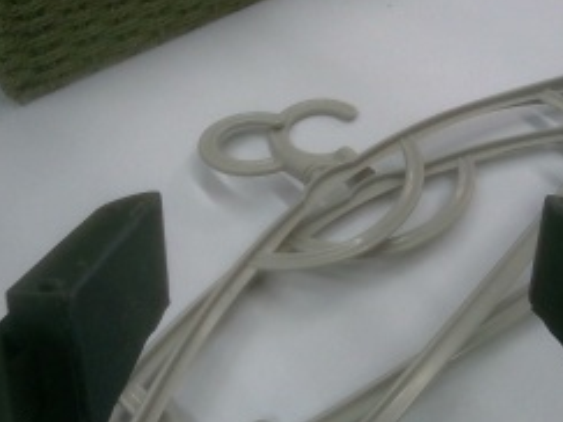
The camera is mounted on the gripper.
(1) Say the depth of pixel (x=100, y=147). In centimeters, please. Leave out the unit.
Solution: 32.3
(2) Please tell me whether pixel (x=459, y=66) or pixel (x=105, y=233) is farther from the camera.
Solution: pixel (x=459, y=66)
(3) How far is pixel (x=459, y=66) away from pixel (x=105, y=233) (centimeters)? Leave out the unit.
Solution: 33.2
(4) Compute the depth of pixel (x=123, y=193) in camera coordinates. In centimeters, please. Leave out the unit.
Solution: 29.9
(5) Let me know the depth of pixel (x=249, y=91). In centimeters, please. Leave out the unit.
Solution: 34.9
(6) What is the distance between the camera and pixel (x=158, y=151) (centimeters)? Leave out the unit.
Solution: 31.8
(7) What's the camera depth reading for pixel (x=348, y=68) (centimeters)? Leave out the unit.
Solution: 36.0
